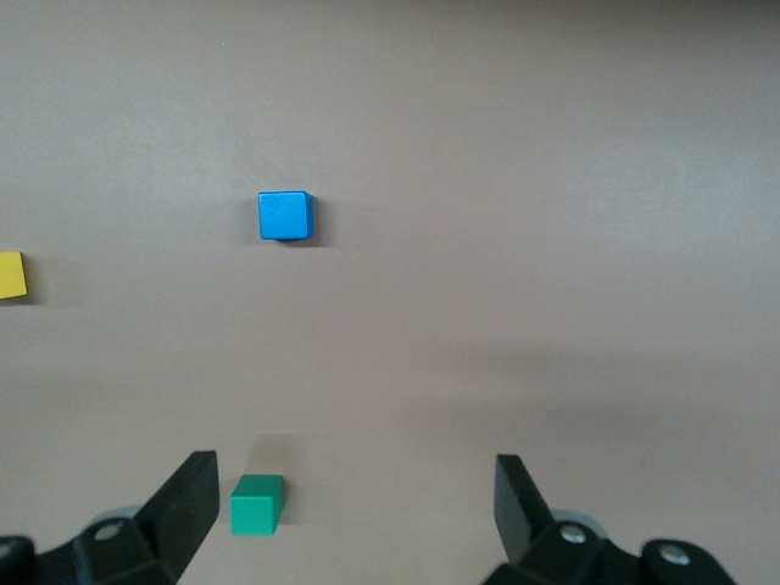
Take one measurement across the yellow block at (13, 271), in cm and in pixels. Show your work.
Actual span ~ 5.1 cm
Edges: (13, 251), (13, 296)
Apparent span = 296 - 251 = 45 px
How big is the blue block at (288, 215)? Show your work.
Actual span ~ 5.6 cm
Edges: (258, 215), (313, 215)
Apparent span = 313 - 258 = 55 px
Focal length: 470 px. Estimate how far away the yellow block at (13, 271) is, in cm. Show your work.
Depth = focal length * actual span / apparent span = 470 * 5.1 / 45 = 53.3 cm
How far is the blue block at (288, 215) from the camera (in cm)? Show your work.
Depth = focal length * actual span / apparent span = 470 * 5.6 / 55 = 47.9 cm
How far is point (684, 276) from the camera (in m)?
0.56
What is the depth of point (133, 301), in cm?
54.7
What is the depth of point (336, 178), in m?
0.54
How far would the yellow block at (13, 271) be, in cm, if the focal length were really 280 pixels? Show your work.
Depth = focal length * actual span / apparent span = 280 * 5.1 / 45 = 31.7 cm
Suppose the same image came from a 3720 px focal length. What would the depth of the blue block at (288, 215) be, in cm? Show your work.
Depth = focal length * actual span / apparent span = 3720 * 5.6 / 55 = 378.8 cm
